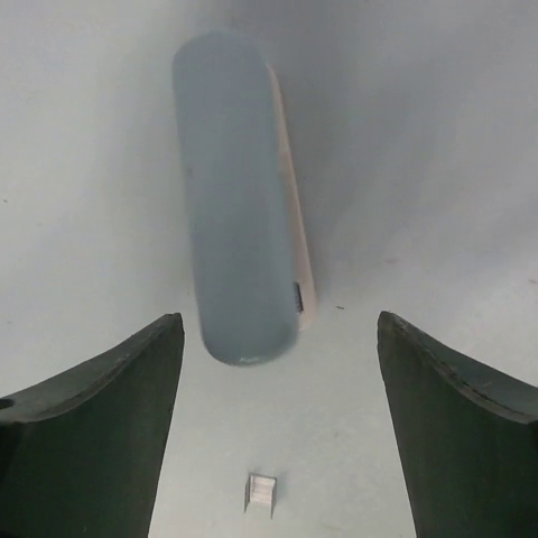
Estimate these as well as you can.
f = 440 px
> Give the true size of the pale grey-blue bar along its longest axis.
Approx. 9.9 centimetres
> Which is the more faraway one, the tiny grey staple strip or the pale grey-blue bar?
The tiny grey staple strip
